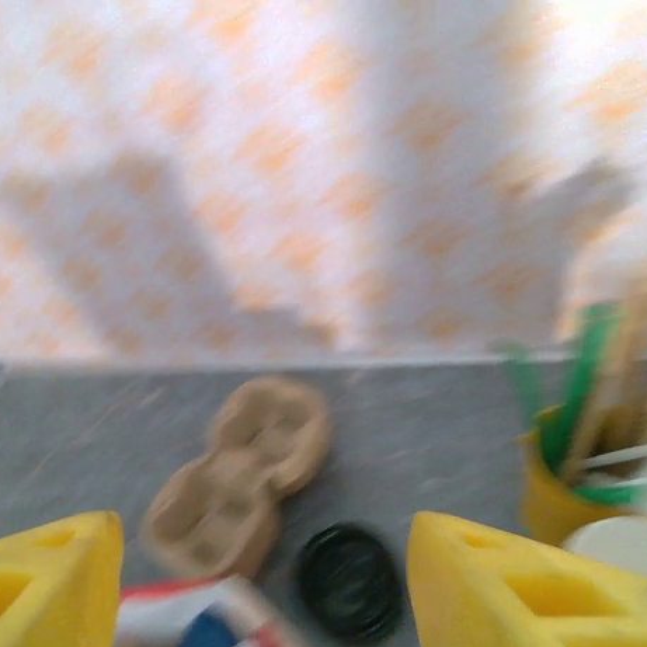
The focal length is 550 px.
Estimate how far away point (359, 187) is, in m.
0.525
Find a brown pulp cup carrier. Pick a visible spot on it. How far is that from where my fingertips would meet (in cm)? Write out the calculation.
Where the fingertips would meet: at (267, 538), depth ≈ 9.3 cm
Brown pulp cup carrier: at (211, 525), depth ≈ 53.9 cm
Ahead = object depth - fingertip depth = 53.9 - 9.3 = 44.6 cm
Right of the fingertips ≈ -5.4 cm
Down from the fingertips ≈ 15.5 cm
Distance = √(ahead² + right² + down²) = √(44.6² + (-5.4)² + 15.5²) = 47.5 cm
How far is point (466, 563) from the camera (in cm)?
7.1
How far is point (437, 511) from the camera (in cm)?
53.2
